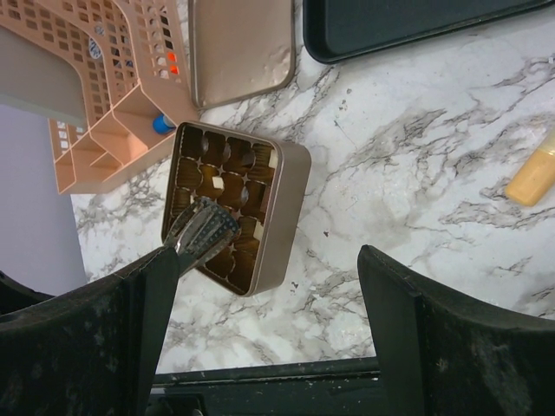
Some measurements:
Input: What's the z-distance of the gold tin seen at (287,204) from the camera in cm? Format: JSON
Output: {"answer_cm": 38.1}
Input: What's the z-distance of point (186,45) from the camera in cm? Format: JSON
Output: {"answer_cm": 52.3}
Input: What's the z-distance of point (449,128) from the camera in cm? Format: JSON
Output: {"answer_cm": 30.4}
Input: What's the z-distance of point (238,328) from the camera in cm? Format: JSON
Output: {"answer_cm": 48.2}
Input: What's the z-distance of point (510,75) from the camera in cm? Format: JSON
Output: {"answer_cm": 27.4}
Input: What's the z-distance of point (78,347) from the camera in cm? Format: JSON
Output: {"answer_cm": 7.6}
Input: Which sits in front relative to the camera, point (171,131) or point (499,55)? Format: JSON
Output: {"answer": "point (499,55)"}
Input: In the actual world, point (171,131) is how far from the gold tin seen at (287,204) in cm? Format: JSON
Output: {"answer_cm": 27.4}
